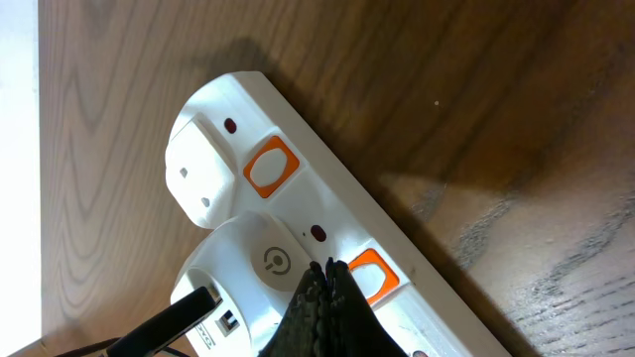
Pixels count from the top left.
### distance from camera to pixel (487,190)? Use inches. Round it. Just the number.
4

### I need to know: is pixel (193,204) nearer the camera than pixel (16,89) is?
Yes.

### Based on this photo, what's the distance between pixel (487,190) and pixel (193,204)? Use inches. Round it. Just the number.
5

### What depth does the camera see pixel (558,85) at? Use inches. Round it. Just the number.
3

### camera-to-pixel (72,208) minus camera-to-pixel (155,121)? Use inches. Round it. Just the number.
6

### In this photo, does pixel (618,32) lie less than 2 in from the point the shot was taken from?
No.

### Give me the direct distance from pixel (558,85) to pixel (72,208). Use inches. Round it. Just the number.
17

